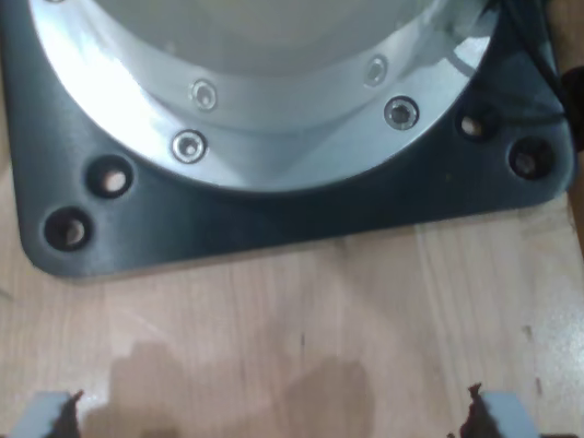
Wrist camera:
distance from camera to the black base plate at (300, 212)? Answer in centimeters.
17.5 cm.
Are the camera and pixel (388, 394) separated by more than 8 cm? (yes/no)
Yes.
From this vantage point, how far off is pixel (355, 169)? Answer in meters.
0.166 m.
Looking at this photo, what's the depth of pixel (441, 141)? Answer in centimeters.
17.7 cm.
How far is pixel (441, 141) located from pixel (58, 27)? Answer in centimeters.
10.2 cm.
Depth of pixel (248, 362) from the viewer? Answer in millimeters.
174 mm.
